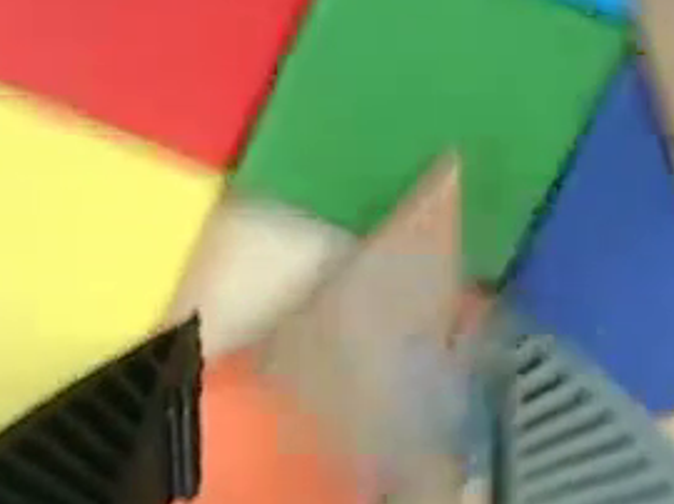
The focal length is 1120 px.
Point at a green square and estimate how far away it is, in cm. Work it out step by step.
Pixel: (423, 56)
Opposite edges: (292, 47), (562, 165)
Span in the image = sqrt((562 - 292)^2 + (165 - 47)^2) = 295 px
Real span ≈ 3.5 cm
Depth = focal length * real span / span in the image = 1120 * 3.5 / 295 = 13.3 cm
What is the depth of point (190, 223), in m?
0.136
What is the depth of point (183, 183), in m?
0.133
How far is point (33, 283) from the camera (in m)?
0.141
